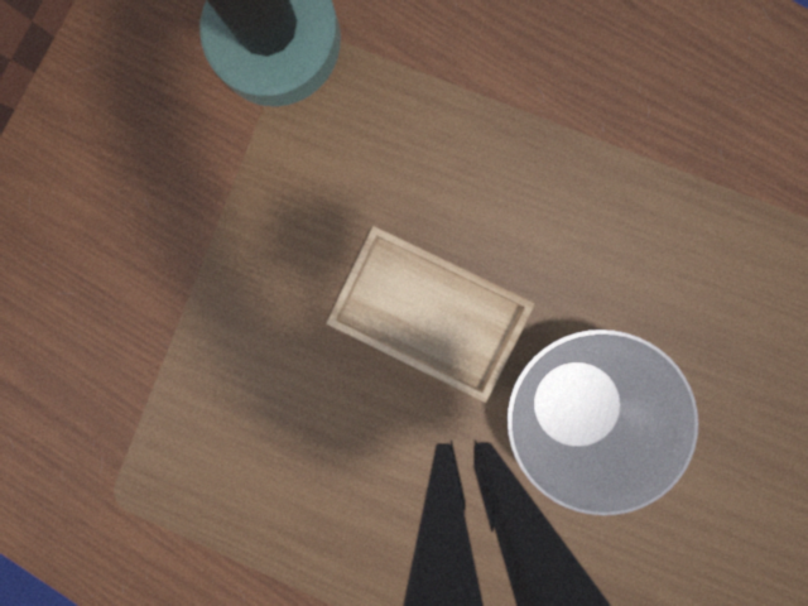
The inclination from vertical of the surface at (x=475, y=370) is 90°.
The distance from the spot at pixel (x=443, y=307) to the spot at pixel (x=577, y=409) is 4 in.
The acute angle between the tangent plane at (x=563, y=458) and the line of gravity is 37°.
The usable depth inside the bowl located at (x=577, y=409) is 2 in.
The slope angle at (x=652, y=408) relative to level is 58°.
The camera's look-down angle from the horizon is 86°.
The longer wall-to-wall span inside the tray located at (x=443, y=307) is 4 in.
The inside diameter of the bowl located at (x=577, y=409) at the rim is 4 in.
